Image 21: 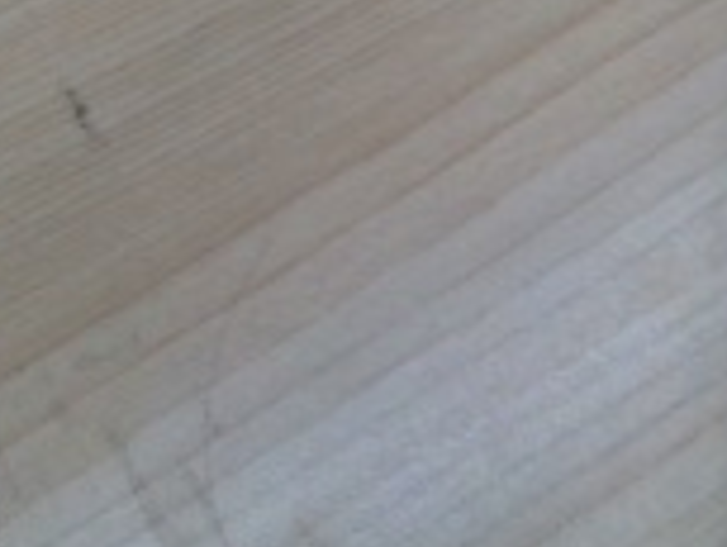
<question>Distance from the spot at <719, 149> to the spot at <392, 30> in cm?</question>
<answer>6.6 cm</answer>
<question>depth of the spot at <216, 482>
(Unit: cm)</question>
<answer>17.4 cm</answer>
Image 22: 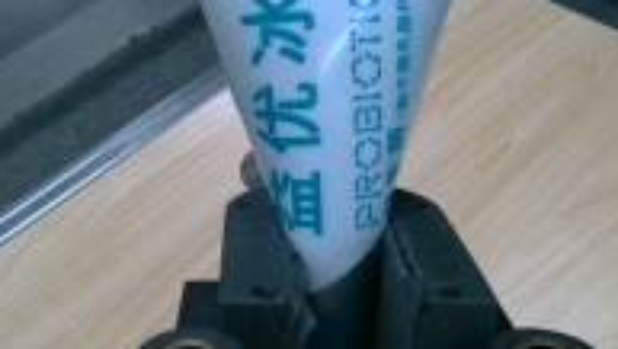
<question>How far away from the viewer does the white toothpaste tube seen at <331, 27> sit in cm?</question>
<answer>7.6 cm</answer>
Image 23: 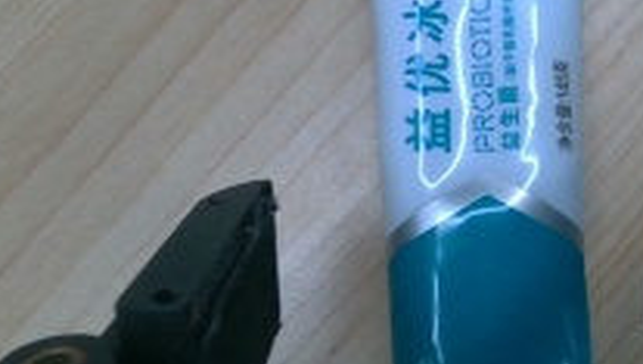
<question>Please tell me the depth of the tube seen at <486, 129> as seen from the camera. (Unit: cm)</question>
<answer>11.8 cm</answer>
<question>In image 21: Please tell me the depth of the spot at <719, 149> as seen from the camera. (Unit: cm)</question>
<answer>18.8 cm</answer>
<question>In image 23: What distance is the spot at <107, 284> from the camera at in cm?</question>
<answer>14.8 cm</answer>
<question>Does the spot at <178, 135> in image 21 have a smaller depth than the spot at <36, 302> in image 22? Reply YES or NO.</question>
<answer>YES</answer>
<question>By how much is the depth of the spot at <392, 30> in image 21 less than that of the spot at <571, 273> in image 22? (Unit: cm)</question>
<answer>18.2 cm</answer>
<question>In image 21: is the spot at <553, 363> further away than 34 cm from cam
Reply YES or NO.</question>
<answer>NO</answer>
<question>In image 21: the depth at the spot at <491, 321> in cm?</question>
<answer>18.0 cm</answer>
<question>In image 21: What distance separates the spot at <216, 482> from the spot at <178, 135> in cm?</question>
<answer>6.8 cm</answer>
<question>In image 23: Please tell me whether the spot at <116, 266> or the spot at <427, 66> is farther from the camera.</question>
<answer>The spot at <116, 266></answer>
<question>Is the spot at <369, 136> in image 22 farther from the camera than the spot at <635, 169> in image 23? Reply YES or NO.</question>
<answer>NO</answer>
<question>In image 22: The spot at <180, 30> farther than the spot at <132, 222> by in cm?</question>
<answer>114.3 cm</answer>
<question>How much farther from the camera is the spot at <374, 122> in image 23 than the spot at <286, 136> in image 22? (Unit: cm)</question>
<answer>5.6 cm</answer>
